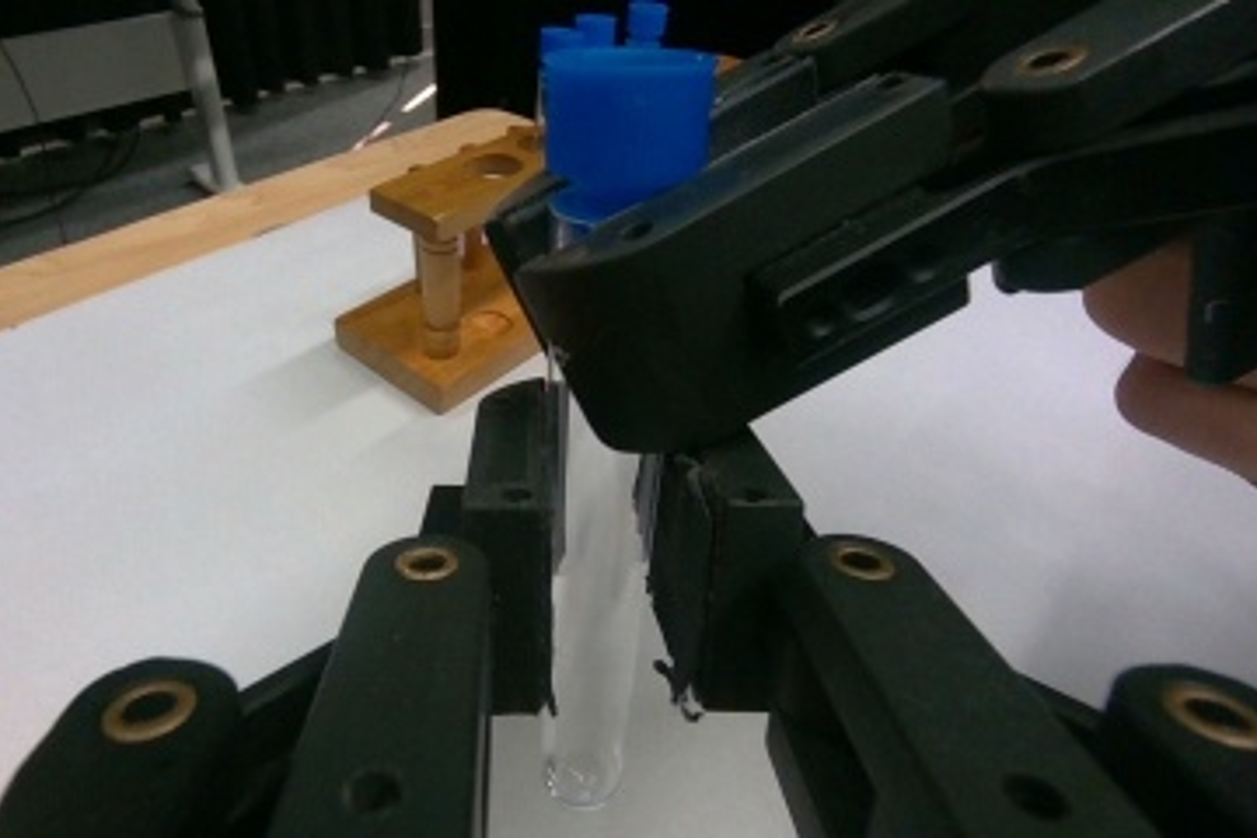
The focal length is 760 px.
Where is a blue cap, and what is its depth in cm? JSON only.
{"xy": [633, 96], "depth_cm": 6.3}
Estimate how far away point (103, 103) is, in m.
1.547
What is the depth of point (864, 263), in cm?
7.1
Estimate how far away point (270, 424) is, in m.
0.299
